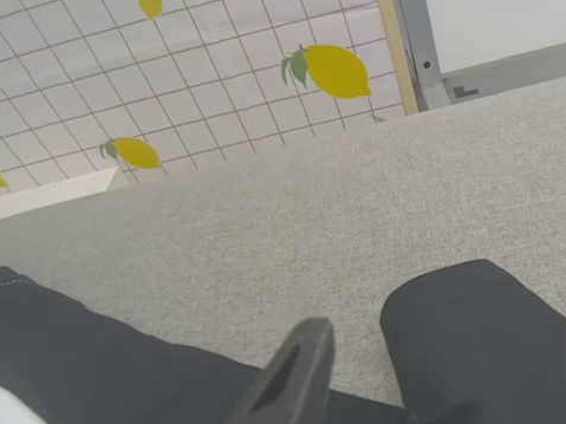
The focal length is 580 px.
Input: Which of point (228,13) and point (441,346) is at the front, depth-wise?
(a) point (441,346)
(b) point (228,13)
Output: a
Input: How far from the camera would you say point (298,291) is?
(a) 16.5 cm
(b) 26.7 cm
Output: b
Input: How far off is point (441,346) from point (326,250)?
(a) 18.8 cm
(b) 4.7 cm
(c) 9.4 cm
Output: c
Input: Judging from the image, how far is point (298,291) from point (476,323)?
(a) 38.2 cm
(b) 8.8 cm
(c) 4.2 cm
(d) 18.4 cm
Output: b
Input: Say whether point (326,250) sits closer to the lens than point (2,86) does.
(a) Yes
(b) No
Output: a
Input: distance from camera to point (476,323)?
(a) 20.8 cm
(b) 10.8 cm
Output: a
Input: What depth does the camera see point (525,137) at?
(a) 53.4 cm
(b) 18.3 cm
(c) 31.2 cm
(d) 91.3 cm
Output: c
